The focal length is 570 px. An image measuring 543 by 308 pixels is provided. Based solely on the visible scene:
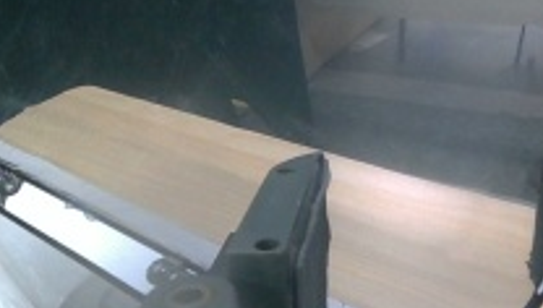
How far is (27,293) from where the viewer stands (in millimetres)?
246

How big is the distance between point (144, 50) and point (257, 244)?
0.117 metres

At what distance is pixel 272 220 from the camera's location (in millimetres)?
81

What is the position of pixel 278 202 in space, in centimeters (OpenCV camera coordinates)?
(0.1, 0.7, 8.6)

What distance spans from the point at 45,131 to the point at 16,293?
84mm

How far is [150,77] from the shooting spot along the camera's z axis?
179mm

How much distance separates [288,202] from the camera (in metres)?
0.085

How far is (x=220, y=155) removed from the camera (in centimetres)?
15.9

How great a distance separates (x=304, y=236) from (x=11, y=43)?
0.175 m

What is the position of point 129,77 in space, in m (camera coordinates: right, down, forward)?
(-0.042, -0.023, 0.184)

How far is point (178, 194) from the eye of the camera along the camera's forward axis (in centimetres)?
17.0

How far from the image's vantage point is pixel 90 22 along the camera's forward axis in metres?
0.194

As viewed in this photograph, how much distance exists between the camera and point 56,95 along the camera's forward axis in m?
0.206

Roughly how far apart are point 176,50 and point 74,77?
0.046m

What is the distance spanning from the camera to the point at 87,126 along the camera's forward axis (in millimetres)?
196

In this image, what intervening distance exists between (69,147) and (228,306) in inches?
5.78

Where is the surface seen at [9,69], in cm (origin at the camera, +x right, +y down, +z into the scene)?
(-9.0, -3.0, 22.0)
